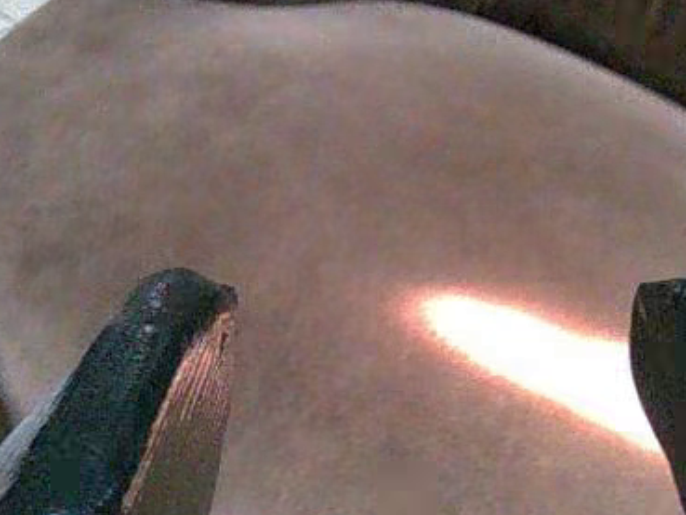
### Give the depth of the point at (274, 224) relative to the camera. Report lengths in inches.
14.3

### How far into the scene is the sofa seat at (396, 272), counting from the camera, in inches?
13.8

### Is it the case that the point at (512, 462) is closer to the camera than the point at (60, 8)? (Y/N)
Y.

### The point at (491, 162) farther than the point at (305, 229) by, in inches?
2.5

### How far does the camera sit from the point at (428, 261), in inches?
14.1

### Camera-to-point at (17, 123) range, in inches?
16.6

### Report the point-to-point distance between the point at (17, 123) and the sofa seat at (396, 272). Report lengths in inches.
9.0

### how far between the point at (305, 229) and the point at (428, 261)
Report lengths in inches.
2.4

